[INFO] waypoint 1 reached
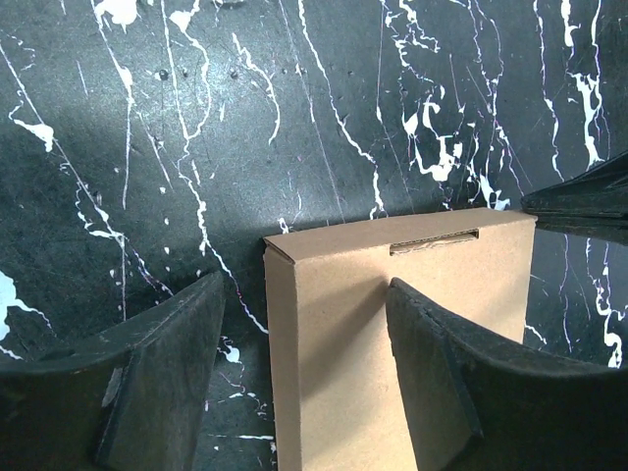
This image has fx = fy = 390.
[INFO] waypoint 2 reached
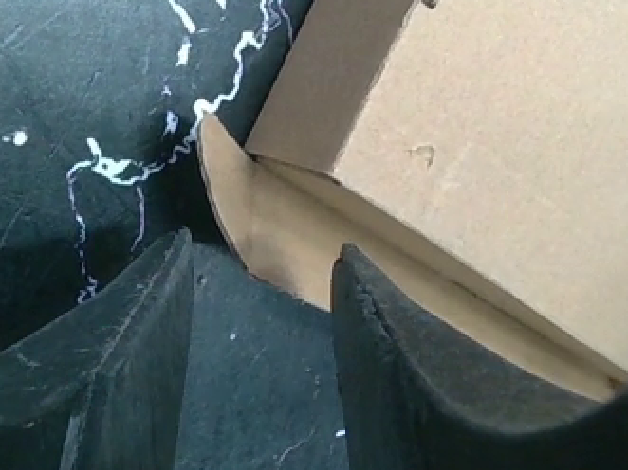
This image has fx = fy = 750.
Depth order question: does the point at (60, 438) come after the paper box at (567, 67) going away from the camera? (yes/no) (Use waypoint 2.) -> No
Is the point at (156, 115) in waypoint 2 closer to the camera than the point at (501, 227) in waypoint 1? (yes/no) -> Yes
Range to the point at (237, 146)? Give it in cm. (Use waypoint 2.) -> 16
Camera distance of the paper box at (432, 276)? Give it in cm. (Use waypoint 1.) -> 16
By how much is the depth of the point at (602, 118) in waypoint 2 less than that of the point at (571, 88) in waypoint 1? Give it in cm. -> 4
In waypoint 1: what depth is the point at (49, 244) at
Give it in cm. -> 12
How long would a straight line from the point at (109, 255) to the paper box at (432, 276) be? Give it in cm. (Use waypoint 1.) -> 12
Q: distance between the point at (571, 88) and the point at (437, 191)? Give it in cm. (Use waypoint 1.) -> 12
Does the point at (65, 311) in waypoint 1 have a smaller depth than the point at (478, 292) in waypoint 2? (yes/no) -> Yes
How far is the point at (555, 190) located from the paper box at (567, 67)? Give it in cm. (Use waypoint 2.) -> 3
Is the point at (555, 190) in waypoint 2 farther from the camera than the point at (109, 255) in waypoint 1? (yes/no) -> Yes
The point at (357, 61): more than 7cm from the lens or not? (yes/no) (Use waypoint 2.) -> Yes
